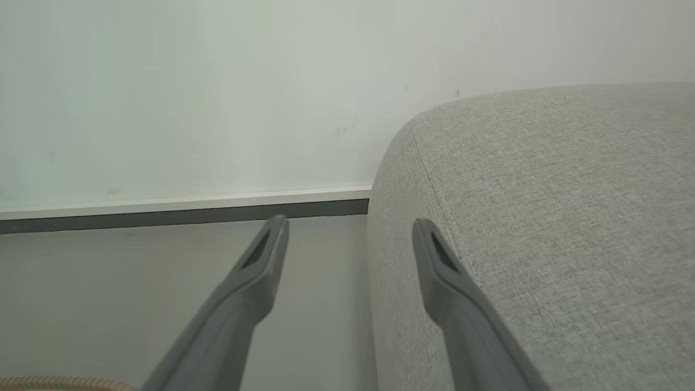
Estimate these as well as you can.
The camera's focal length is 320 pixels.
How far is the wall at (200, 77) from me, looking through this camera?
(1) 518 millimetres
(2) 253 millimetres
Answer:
(1) 518 millimetres
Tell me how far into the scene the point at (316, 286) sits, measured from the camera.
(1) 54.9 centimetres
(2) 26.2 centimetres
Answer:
(1) 54.9 centimetres
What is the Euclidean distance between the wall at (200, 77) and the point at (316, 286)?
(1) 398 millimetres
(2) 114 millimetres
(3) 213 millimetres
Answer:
(1) 398 millimetres
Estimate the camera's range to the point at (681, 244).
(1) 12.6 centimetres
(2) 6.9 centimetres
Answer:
(1) 12.6 centimetres
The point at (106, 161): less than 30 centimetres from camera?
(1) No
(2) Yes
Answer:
(1) No
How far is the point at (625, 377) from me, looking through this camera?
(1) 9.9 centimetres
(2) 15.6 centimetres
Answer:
(1) 9.9 centimetres
